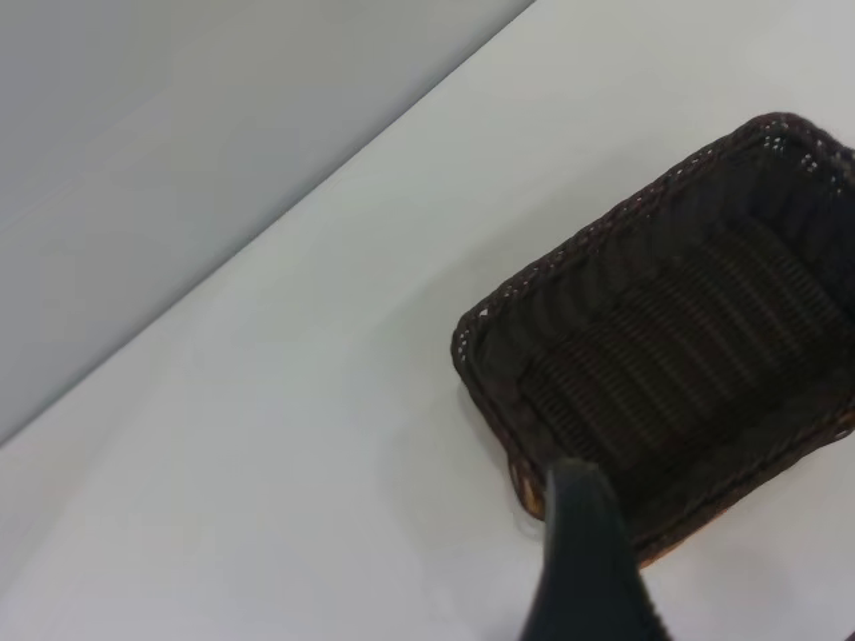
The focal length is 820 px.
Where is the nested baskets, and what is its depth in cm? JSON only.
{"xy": [683, 374], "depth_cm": 60.5}
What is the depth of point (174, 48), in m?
0.620
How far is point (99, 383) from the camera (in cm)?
74.7
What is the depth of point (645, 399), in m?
0.601
